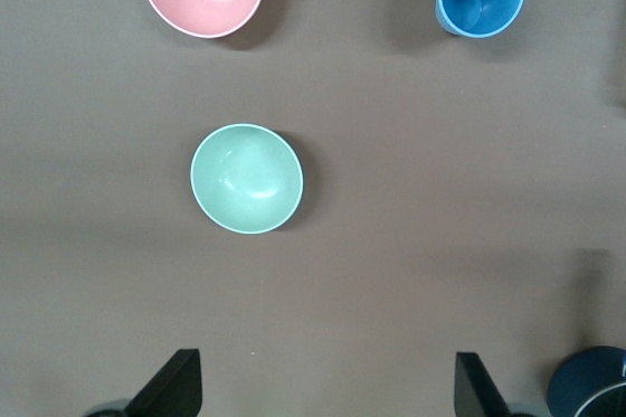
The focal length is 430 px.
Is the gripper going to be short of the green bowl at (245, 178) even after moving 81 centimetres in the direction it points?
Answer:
no
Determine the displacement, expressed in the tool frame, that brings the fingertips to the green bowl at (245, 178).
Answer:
It's 14 centimetres left, 5 centimetres up and 42 centimetres forward in the gripper's frame.
